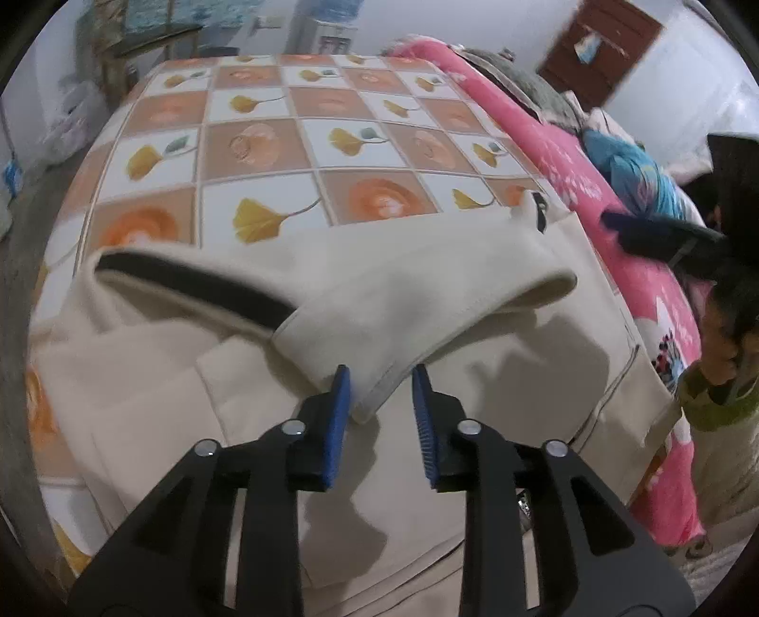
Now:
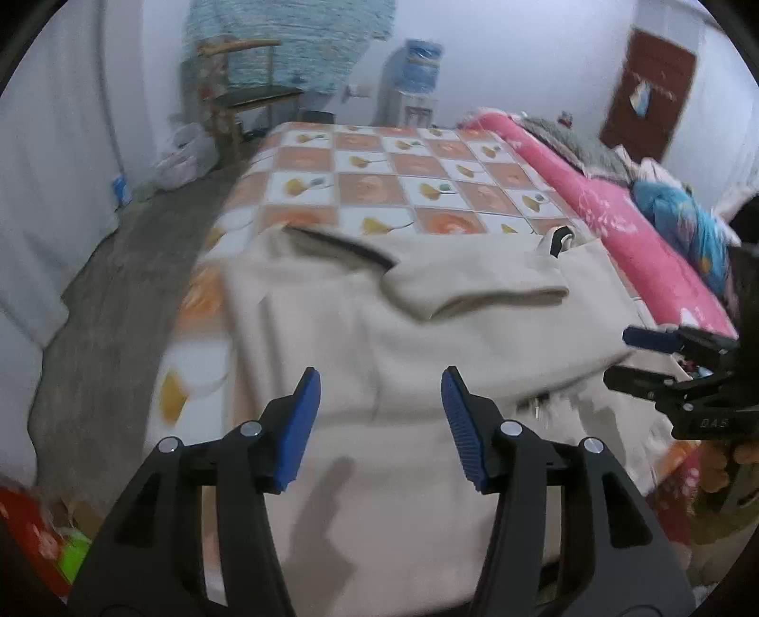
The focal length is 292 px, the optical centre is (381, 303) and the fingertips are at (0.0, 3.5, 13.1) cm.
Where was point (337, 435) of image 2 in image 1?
out of view
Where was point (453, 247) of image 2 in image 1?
[386, 252]
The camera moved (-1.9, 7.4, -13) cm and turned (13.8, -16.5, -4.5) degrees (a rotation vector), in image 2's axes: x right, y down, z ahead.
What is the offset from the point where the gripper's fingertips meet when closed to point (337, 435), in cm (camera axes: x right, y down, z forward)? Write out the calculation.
Match in image 1: out of view, so can't triangulate
Depth ≈ 17.0 cm
Right of the camera ≈ -2.8 cm
Down from the camera ≈ 8.4 cm
From the fingertips = (right, down, depth) - fingertips = (-2.8, 8.4, 17.0) - (0.0, 3.5, 13.1) = (-2.8, 4.9, 3.9) cm
Between the fingers? no
